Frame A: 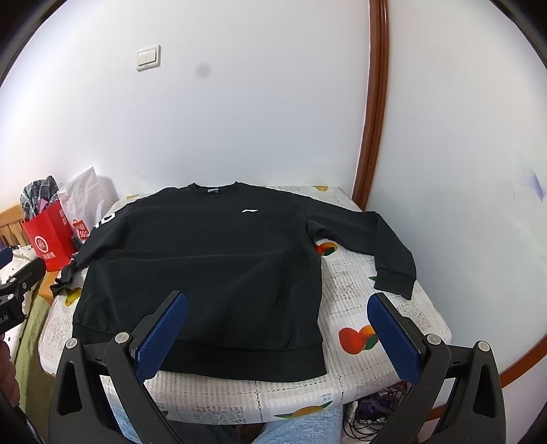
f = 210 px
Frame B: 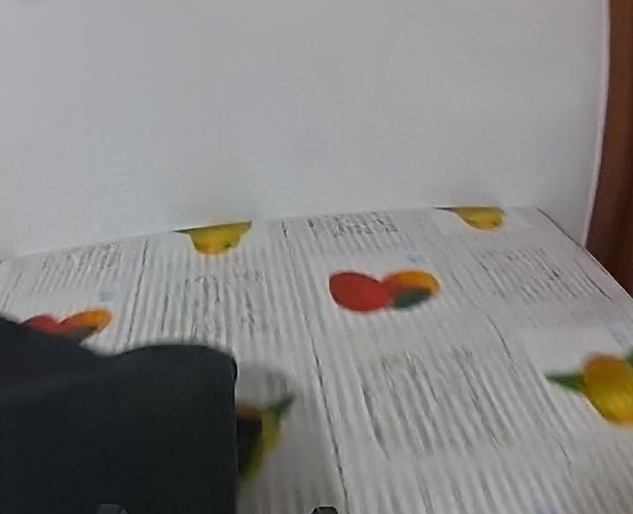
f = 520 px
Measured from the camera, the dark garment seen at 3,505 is 16.5 centimeters away.
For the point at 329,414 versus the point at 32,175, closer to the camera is the point at 329,414.
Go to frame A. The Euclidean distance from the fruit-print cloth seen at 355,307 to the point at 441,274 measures 32.6 centimeters.
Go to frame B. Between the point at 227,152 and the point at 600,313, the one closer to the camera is the point at 600,313.
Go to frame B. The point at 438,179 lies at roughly 50.1 centimeters from the camera.
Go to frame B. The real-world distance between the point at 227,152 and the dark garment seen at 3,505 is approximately 35.2 centimeters.
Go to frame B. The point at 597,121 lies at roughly 49.2 centimeters from the camera.
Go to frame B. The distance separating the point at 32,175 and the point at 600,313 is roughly 49.2 centimeters.
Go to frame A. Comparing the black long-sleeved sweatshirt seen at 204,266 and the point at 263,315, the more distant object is the black long-sleeved sweatshirt seen at 204,266.
